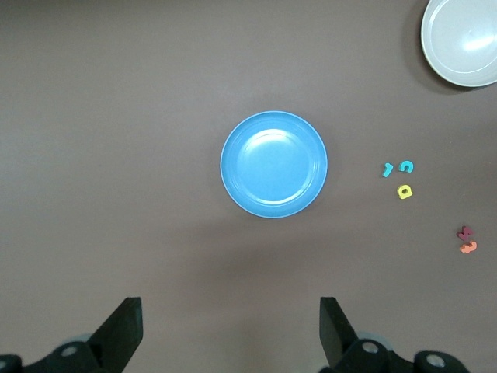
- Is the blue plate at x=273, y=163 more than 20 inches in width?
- No.
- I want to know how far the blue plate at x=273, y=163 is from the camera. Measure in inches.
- 22.5 inches.
